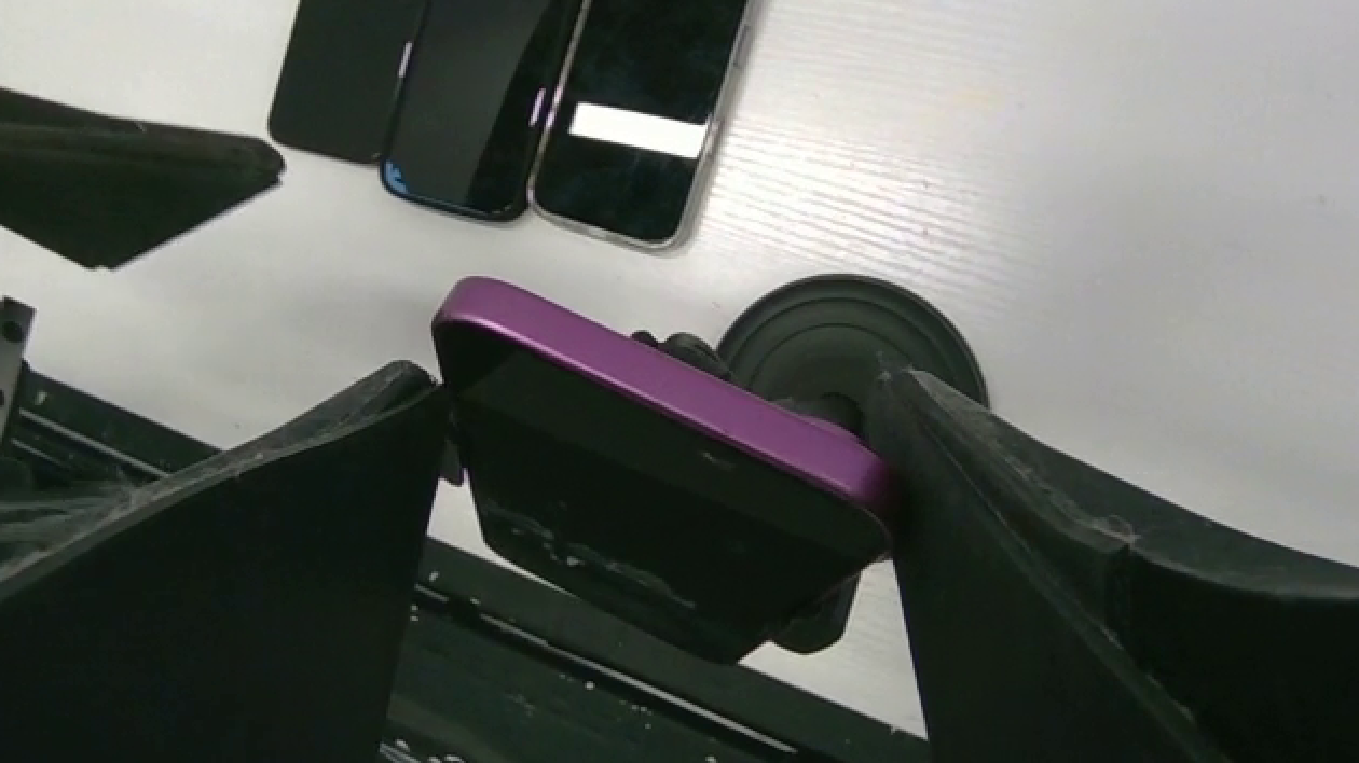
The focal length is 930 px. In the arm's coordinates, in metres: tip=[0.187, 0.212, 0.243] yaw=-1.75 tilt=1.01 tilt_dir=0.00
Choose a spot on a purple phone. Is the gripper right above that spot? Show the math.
Purple phone: pixel (680, 498)
Spot straight below the gripper: (654, 376)
Gap right in the image ≈ 0.005 m
Gap up in the image ≈ -0.018 m
Image right, in the arm's axes = (cos(yaw), sin(yaw)) = (cos(-1.75), sin(-1.75)) = (-0.178, -0.984)
Image up, in the arm's axes = (-sin(yaw), cos(yaw)) = (0.984, -0.178)
Move = gap right × image right + gap up × image up = 0.005 × (-0.178, -0.984) + (-0.018) × (0.984, -0.178) = (-0.019, -0.002) m
New position = tip + move = (0.187, 0.212) + (-0.019, -0.002) = (0.168, 0.210) m
Distance to move = √((-0.019)² + (-0.002)²) = 0.019 m
Lined up (within 0.02 m)? 0.019 < 0.02, so yes
